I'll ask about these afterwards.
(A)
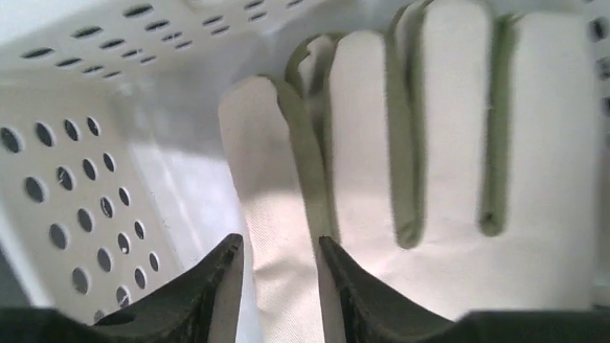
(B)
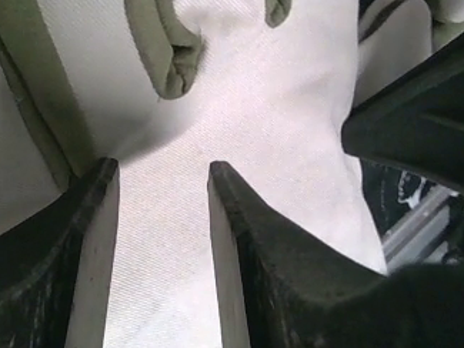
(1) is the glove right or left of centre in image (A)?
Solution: right
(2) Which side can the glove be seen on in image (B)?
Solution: left
